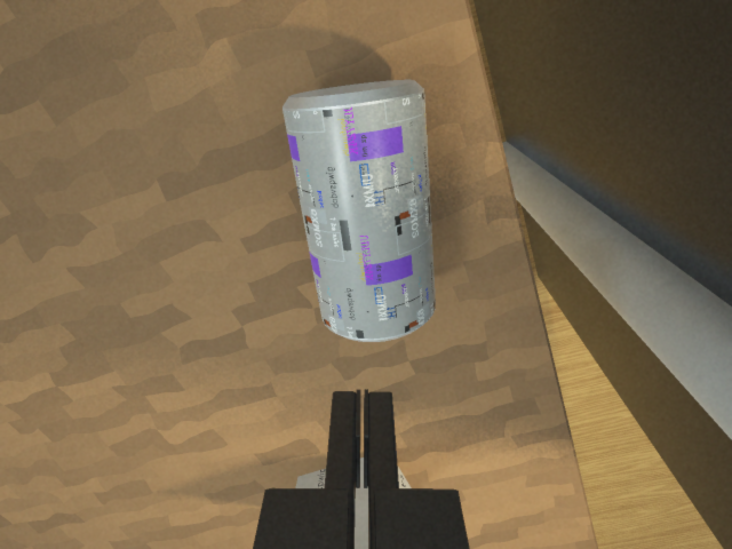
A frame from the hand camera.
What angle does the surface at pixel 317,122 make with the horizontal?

25°

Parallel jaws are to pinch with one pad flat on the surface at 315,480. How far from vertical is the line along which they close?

90°

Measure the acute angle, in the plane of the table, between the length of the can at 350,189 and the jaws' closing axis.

83°

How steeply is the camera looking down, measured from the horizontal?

63°

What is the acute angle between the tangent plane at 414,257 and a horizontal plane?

44°

